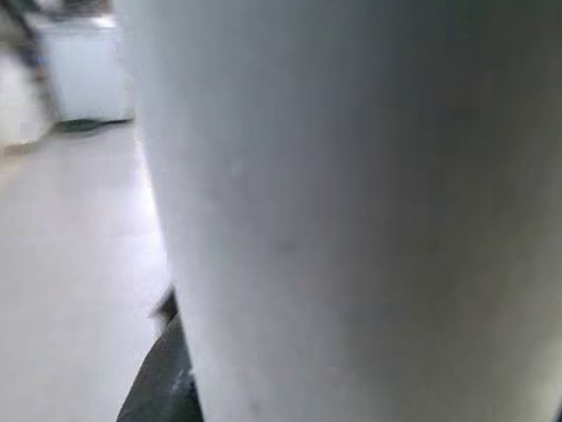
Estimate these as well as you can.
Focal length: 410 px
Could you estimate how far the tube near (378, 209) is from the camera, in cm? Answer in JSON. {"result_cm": 3.6}
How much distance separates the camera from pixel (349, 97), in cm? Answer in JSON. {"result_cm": 3.3}
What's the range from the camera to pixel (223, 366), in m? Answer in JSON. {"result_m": 0.054}
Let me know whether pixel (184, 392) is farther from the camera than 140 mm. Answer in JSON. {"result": false}
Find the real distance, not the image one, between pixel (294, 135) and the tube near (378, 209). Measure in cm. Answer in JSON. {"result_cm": 1.0}
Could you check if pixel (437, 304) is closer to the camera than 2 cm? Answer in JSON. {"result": false}
